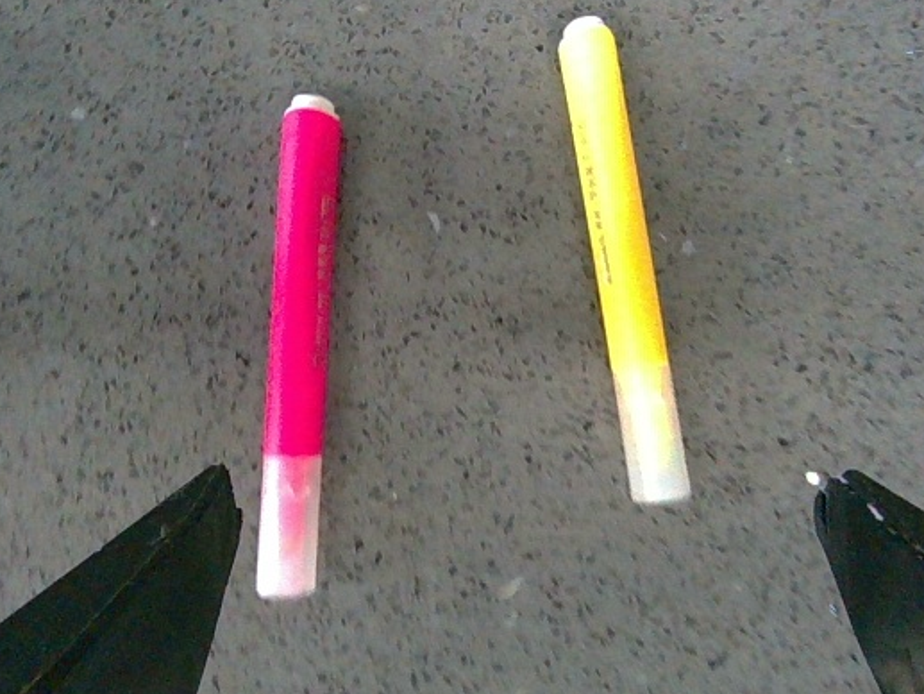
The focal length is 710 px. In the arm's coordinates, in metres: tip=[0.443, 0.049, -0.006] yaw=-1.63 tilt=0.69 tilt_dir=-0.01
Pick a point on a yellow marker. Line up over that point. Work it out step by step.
Yellow marker: pixel (590, 63)
Going straight down, the gripper lands at: (497, 472)
Offset right in the image ≈ 0.023 m
Offset up in the image ≈ 0.108 m
Image right, in the arm's axes = (cos(yaw), sin(yaw)) = (cos(-1.63), sin(-1.63)) = (-0.059, -0.998)
Image up, in the arm's axes = (-sin(yaw), cos(yaw)) = (0.998, -0.059)
Move = offset right × image right + offset up × image up = 0.023 × (-0.059, -0.998) + 0.108 × (0.998, -0.059) = (0.106, -0.029) m
Goal = tip + move = (0.443, 0.049) + (0.106, -0.029) = (0.549, 0.020) m
Distance to move = √(0.106² + (-0.029)²) = 0.110 m
Lined up already (within 0.02 m)? 0.110 ≥ 0.02, so no
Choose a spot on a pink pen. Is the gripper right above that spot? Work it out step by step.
Pink pen: pixel (311, 129)
Going straight down, the gripper lands at: (497, 472)
Offset right in the image ≈ -0.050 m
Offset up in the image ≈ 0.087 m
Image right, in the arm's axes = (cos(yaw), sin(yaw)) = (cos(-1.63), sin(-1.63)) = (-0.059, -0.998)
Image up, in the arm's axes = (-sin(yaw), cos(yaw)) = (0.998, -0.059)
Move = offset right × image right + offset up × image up = -0.050 × (-0.059, -0.998) + 0.087 × (0.998, -0.059) = (0.090, 0.045) m
Goal = tip + move = (0.443, 0.049) + (0.090, 0.045) = (0.533, 0.094) m
Distance to move = √(0.090² + 0.045²) = 0.101 m
Lined up (within 0.02 m)? 0.101 ≥ 0.02, so no
